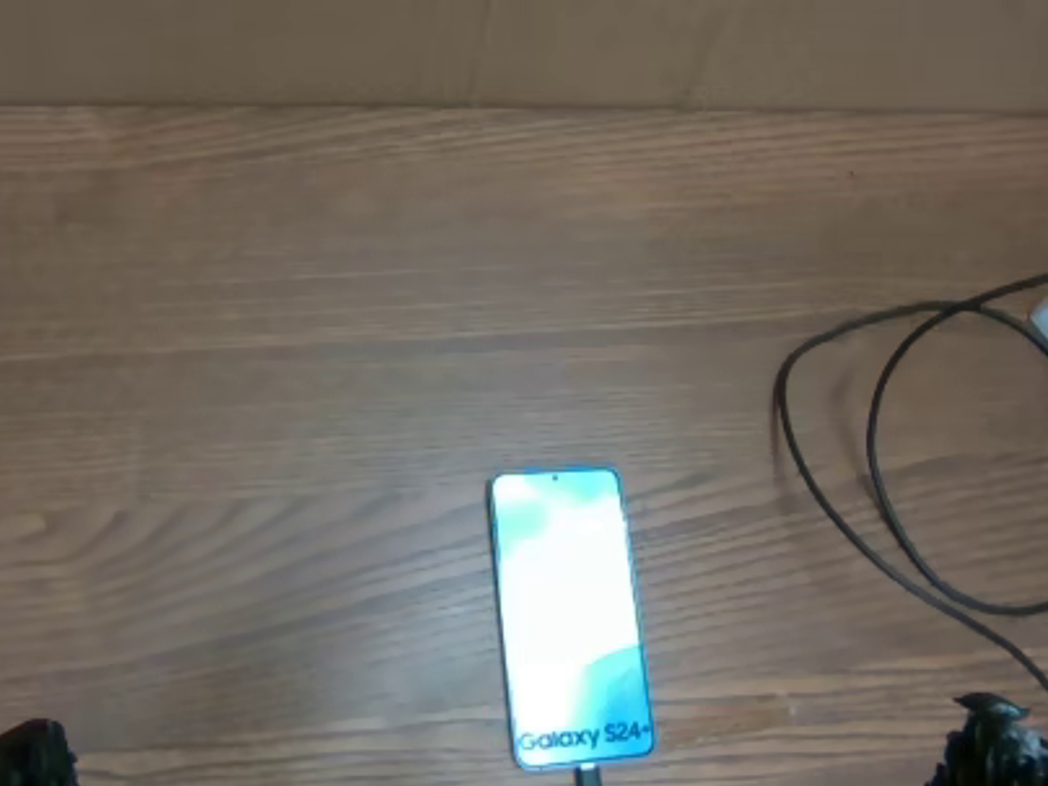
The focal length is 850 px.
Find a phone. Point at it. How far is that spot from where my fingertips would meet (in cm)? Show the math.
Where the fingertips would meet: pixel (476, 767), depth ≈ 9.5 cm
Phone: pixel (566, 587), depth ≈ 46.0 cm
Ahead = object depth − fingertip depth = 46.0 − 9.5 = 36.5 cm
Right of the fingertips ≈ 4.5 cm
Down from the fingertips ≈ 3.1 cm
Straight-line distance = √(ahead² + right² + down²) = √(36.5² + 4.5² + 3.1²) = 36.9 cm
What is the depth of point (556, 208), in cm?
53.5
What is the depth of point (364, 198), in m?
0.517
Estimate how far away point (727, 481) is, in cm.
49.9
